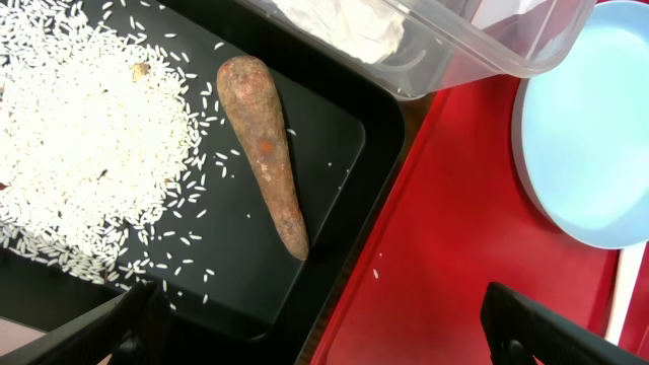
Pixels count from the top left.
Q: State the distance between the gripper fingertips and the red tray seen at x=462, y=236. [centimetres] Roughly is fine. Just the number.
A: 18
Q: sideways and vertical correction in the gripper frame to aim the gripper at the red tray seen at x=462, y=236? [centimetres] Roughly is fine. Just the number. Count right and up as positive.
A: (10, -7)
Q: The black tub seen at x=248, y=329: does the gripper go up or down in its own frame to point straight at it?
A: down
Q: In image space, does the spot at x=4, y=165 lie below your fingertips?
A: no
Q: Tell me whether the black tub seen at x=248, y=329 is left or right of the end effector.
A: left
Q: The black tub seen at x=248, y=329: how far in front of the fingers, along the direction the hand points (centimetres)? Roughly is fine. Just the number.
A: 8
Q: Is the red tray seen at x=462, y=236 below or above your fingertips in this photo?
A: above
